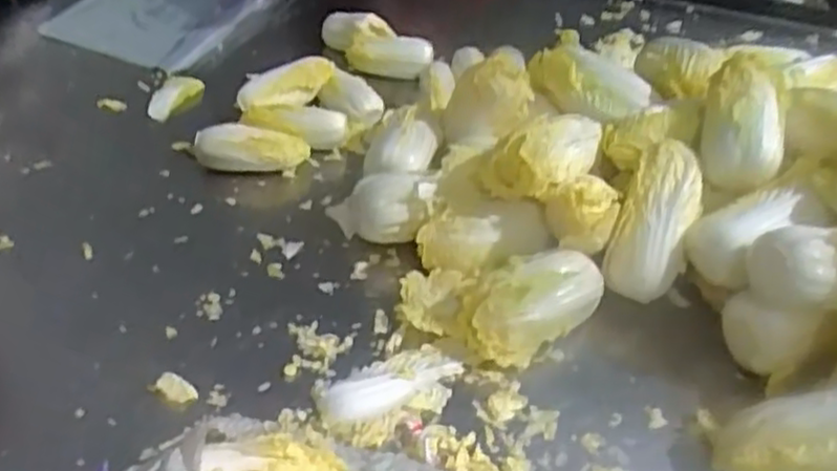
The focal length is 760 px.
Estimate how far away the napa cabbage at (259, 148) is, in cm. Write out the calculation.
Edge pixels: (192, 147), (310, 147)
True size ≈ 13.5 cm
Size in the image = 310 − 192 = 118 px
Depth = focal length × true size / size in the image = 760 × 13.5 / 118 = 86.9 cm
